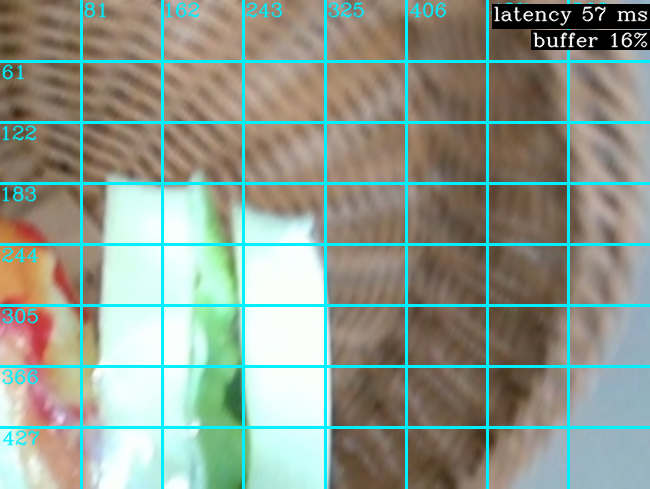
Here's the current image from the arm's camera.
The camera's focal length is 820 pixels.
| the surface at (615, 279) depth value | 20.2 centimetres |
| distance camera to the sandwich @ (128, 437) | 10.6 centimetres |
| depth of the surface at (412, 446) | 25.6 centimetres |
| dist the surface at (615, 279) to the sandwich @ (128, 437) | 13.7 centimetres |
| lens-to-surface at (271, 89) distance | 21.0 centimetres |
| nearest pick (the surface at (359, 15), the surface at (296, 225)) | The surface at (296, 225) |
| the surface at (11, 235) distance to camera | 11.7 centimetres |
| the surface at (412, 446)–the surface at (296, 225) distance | 15.4 centimetres |
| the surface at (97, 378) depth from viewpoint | 10.8 centimetres |
